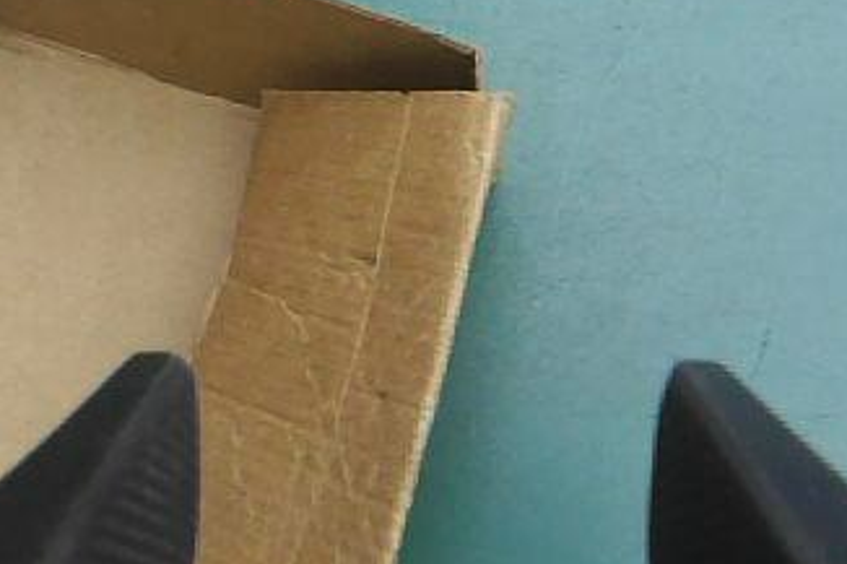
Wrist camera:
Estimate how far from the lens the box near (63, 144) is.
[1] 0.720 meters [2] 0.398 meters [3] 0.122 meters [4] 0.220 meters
[2] 0.398 meters
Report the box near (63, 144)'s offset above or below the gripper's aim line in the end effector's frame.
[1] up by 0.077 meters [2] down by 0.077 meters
[2] down by 0.077 meters
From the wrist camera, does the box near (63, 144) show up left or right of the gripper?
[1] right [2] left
[2] left
